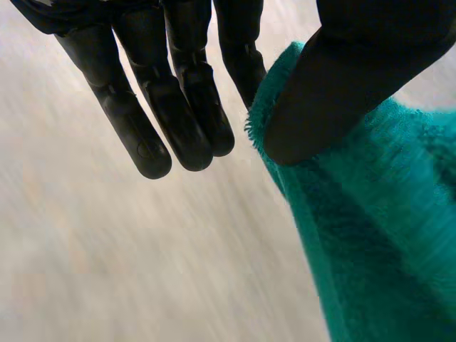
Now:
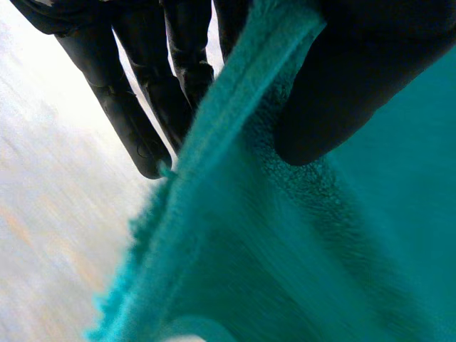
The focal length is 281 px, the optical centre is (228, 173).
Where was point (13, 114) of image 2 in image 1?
[64, 83]
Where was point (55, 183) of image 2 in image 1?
[76, 159]
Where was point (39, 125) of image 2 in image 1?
[82, 100]
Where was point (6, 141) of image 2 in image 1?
[49, 105]
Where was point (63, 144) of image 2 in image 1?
[96, 124]
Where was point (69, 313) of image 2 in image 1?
[44, 286]
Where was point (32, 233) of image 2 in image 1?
[40, 198]
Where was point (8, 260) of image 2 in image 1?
[10, 216]
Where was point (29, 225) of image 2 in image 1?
[40, 190]
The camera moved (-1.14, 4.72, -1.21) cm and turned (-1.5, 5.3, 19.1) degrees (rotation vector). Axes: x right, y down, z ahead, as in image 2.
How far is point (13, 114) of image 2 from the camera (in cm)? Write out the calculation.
In image 1: (64, 83)
Lens distortion: small
With the camera's turn undone = (64, 83) rotated by (1.5, -5.3, -19.1) degrees = (2, 136)
Shift in y = 136 - 114 = 22 px
Pixels from centre = 136 - 173 = -37 px
Depth = (focal length · move down - pixels from centre · move ahead) / shift = (281 · 4.72 - (-37) · (-1.21)) / 22 = (1326.32 - 44.77) / 22 = 1281.55 / 22 = 58.3 cm
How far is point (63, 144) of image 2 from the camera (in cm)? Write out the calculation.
In image 1: (96, 124)
Lens distortion: small
With the camera's turn undone = (96, 124) rotated by (1.5, -5.3, -19.1) degrees = (52, 167)
Shift in y = 167 - 144 = 23 px
Pixels from centre = 167 - 173 = -6 px
Depth = (focal length · move down - pixels from centre · move ahead) / shift = (281 · 4.72 - (-6) · (-1.21)) / 23 = (1326.32 - 7.26) / 23 = 1319.06 / 23 = 57.4 cm
